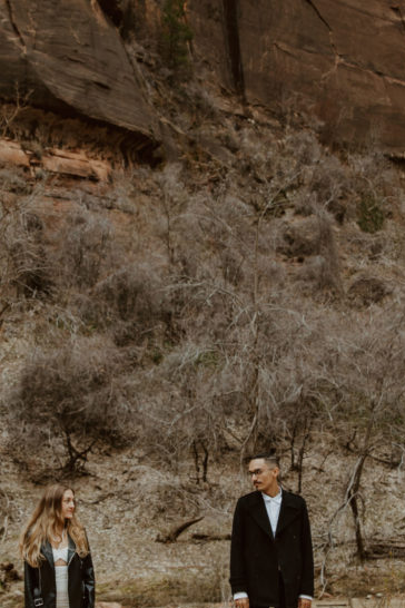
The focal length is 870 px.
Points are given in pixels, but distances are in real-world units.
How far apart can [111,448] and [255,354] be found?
6070 mm

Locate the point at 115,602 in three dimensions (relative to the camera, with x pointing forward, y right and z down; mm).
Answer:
(12041, -1212, 4144)

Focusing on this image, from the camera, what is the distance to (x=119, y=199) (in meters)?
27.3

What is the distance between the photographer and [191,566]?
47.1ft

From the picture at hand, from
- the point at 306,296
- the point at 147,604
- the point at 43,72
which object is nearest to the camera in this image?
the point at 147,604

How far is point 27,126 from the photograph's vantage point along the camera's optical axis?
2710 cm

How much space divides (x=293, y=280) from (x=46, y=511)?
19284mm

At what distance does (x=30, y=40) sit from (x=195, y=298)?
41.7ft

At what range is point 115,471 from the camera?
1743cm

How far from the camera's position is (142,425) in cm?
1680

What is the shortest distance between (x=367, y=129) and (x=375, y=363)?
2601cm

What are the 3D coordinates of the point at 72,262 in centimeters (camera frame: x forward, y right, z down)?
(2293, -342, -110)

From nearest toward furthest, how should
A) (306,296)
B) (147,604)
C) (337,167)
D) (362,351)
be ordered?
(147,604)
(362,351)
(306,296)
(337,167)

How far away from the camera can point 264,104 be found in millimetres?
36759

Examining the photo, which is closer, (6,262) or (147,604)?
(147,604)

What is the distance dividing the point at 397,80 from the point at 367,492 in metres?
29.0

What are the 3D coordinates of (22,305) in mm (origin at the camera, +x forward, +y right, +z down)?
(21579, -4477, 43)

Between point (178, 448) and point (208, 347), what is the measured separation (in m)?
3.06

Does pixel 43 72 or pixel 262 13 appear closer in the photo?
pixel 43 72

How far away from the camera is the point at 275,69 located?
37.6 m

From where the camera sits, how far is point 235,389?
14762 millimetres

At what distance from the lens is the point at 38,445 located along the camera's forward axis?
17.3 meters

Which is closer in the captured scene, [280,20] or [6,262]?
[6,262]
